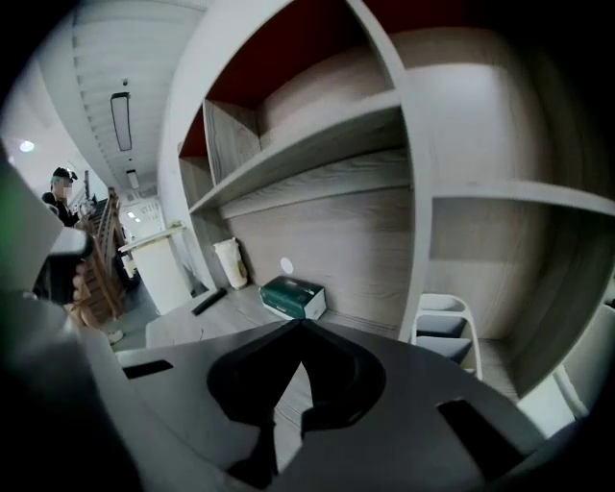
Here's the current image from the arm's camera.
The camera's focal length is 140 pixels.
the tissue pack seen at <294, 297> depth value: 0.325 m
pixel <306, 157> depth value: 0.169 m
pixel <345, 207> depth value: 0.252 m
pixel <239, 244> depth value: 0.543 m
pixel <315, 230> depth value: 0.309 m
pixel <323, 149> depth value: 0.151 m
